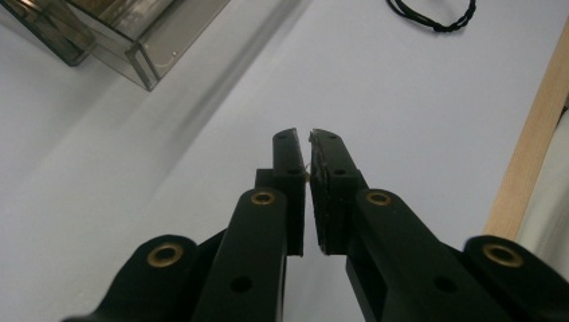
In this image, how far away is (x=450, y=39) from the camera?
201 mm

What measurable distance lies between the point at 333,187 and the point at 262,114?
102 mm

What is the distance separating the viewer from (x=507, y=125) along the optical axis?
187mm

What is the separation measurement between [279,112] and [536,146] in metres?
0.165

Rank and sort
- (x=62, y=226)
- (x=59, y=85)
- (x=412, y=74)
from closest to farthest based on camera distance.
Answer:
1. (x=62, y=226)
2. (x=59, y=85)
3. (x=412, y=74)

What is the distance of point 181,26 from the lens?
0.127 meters

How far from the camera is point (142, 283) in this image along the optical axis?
54 millimetres

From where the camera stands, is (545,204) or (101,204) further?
(545,204)

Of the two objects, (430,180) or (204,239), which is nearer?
(204,239)

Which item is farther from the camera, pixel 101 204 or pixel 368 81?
pixel 368 81

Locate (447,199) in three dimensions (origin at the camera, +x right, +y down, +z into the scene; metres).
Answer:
(0.095, 0.022, 0.169)

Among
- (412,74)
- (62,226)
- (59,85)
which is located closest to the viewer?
(62,226)

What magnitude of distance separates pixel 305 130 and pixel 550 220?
6.10 inches

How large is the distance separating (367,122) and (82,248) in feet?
0.554

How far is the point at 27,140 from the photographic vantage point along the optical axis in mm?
157

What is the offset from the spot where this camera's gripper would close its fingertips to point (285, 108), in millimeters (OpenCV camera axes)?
(-4, -27, 68)

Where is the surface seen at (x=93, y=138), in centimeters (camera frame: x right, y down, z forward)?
(-10.6, -1.2, 16.0)

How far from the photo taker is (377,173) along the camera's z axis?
170 millimetres

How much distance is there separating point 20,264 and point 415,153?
0.710ft

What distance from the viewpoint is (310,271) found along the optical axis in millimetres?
150

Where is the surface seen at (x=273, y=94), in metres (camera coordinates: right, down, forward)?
(-0.007, -0.041, 0.178)

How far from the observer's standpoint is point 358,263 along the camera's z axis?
7.9 centimetres

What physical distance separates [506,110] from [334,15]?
0.130 metres

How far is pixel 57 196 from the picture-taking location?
5.91 inches

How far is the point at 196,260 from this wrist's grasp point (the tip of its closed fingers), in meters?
0.058

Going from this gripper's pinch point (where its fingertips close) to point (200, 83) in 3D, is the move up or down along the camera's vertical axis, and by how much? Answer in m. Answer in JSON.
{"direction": "up", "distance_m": 0.042}

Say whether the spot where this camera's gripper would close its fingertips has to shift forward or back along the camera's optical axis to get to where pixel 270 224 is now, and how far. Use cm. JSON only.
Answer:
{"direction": "back", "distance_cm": 4.1}
